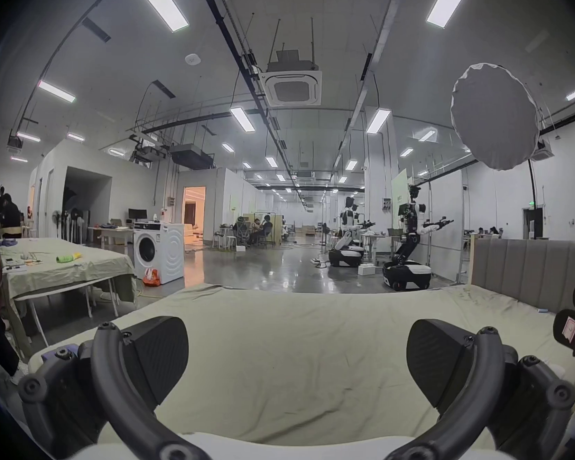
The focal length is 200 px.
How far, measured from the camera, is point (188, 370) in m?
0.397

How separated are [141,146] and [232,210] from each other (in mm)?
4485

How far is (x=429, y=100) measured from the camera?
14.583 ft

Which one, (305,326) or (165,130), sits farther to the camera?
(165,130)

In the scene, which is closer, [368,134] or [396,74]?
[396,74]

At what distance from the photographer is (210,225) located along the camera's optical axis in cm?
741.9

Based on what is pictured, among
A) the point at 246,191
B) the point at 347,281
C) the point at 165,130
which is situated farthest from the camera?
the point at 246,191

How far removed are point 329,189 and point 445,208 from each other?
589.4 cm

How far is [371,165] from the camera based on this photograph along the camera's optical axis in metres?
6.102

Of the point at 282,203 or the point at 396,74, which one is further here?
the point at 282,203

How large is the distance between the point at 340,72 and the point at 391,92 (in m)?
1.879

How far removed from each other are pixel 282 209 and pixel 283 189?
92.2cm

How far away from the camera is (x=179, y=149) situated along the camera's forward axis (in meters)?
5.851

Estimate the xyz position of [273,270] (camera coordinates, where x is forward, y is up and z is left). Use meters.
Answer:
(4.011, -0.830, 0.297)

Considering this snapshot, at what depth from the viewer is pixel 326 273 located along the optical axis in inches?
147.76

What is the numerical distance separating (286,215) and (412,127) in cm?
678.2

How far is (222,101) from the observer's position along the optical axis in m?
5.724

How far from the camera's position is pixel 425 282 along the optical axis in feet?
7.549

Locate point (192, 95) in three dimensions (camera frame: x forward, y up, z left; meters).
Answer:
(5.247, 4.608, 3.369)

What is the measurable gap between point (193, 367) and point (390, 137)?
7.610 m

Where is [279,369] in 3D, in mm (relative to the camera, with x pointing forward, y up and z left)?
(452, -381, 28)

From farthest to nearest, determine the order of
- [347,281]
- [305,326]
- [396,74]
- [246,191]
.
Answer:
[246,191], [396,74], [347,281], [305,326]

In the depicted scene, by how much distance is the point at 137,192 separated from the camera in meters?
6.042
